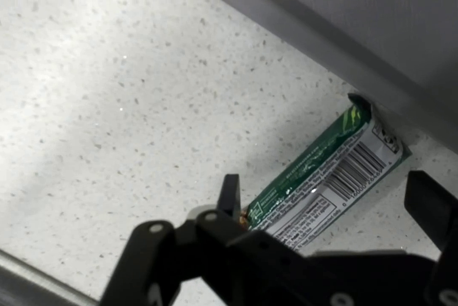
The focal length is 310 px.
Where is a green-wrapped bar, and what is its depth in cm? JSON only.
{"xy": [316, 182], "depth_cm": 17.8}
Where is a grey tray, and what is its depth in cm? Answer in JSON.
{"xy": [457, 55], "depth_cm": 17.3}
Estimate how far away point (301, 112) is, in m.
0.184
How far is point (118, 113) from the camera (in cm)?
17.6
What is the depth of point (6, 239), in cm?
20.4
